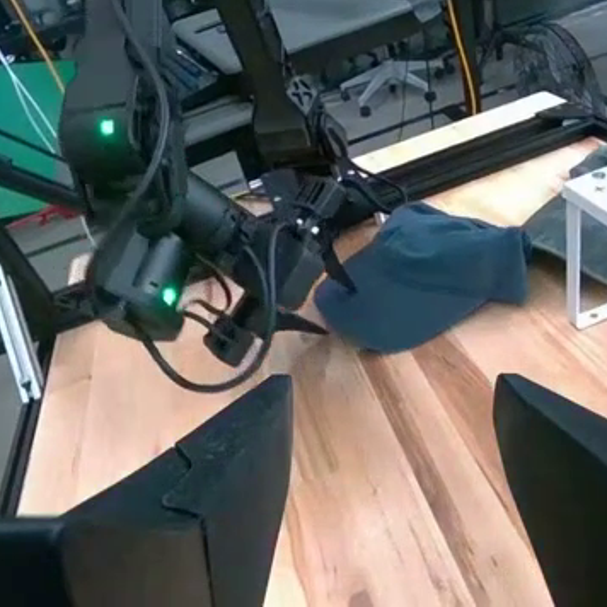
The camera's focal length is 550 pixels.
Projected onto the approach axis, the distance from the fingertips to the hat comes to 37.9 cm.
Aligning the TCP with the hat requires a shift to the right.
